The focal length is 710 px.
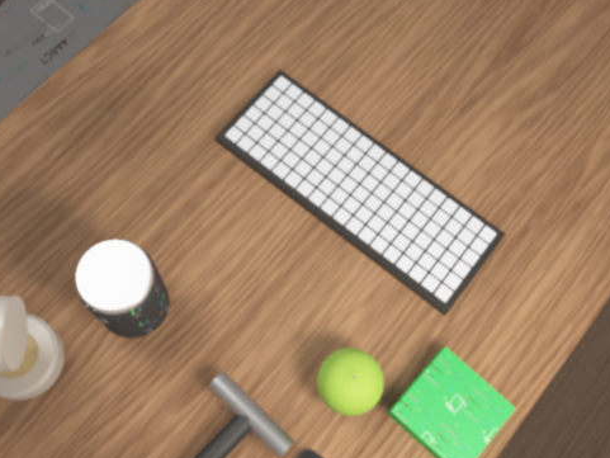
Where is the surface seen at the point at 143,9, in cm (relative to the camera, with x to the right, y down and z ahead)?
(-21.7, -29.6, 96.8)

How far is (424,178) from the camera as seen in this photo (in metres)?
0.89

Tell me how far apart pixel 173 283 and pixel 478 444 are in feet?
1.28

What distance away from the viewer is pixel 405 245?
2.814 ft

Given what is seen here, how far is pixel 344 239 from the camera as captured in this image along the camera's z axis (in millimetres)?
870

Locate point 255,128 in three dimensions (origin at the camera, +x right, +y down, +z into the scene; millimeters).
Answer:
(-62, -126, 899)

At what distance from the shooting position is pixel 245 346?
32.39 inches

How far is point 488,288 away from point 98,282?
0.46 metres

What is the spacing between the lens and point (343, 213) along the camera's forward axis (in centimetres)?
86.7

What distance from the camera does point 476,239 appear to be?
34.08 inches

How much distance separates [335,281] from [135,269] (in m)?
0.25

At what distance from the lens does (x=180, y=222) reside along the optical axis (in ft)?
2.85

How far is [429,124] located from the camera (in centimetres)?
93.4

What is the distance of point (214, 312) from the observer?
834mm

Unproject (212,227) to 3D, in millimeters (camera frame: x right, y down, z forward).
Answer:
(-113, -2, 869)
